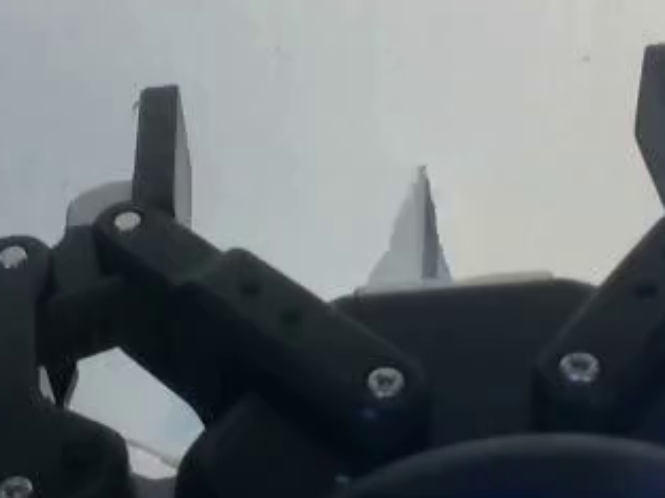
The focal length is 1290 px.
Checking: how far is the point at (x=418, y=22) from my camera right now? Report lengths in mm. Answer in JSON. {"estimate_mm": 641}
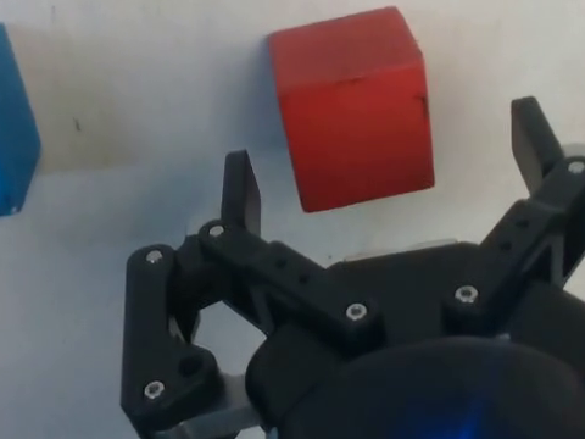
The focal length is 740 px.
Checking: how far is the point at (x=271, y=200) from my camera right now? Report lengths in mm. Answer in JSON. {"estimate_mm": 320}
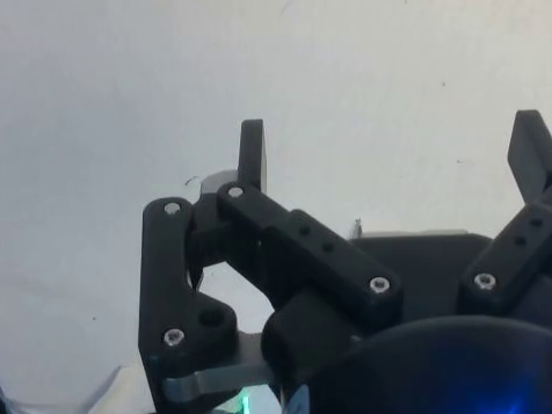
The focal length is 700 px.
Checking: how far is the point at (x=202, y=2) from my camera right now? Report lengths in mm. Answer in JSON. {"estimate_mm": 479}
